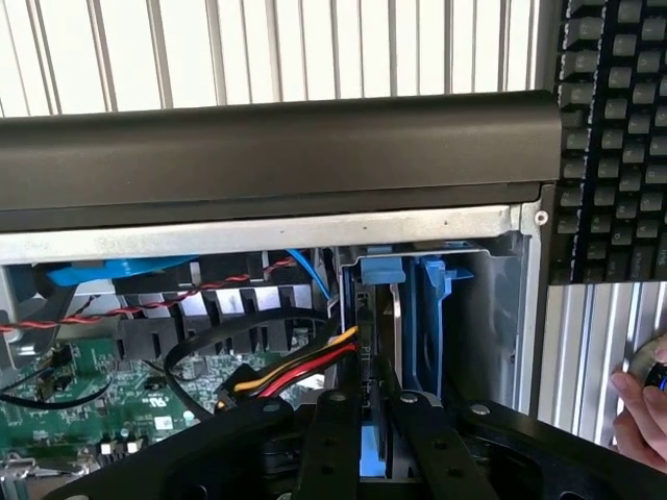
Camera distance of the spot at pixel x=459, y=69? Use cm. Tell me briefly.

The depth of the spot at pixel x=459, y=69 is 30 cm.

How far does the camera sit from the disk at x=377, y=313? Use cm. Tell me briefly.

The disk at x=377, y=313 is at a depth of 17 cm.

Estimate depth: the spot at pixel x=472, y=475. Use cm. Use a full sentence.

In this image, the depth of the spot at pixel x=472, y=475 is roughly 7 cm.

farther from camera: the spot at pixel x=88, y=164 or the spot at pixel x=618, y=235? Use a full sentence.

Checking the spot at pixel x=88, y=164 against the spot at pixel x=618, y=235, the farther from the camera turns out to be the spot at pixel x=618, y=235.

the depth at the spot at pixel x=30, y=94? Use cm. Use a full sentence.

Relative to the camera, the spot at pixel x=30, y=94 sits at a depth of 29 cm.

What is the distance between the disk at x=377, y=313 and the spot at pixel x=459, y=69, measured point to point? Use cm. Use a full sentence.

Going straight from the disk at x=377, y=313 to the spot at pixel x=459, y=69 covers 22 cm.

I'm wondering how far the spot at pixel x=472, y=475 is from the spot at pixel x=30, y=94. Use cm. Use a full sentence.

The distance from the spot at pixel x=30, y=94 to the spot at pixel x=472, y=475 is 36 cm.

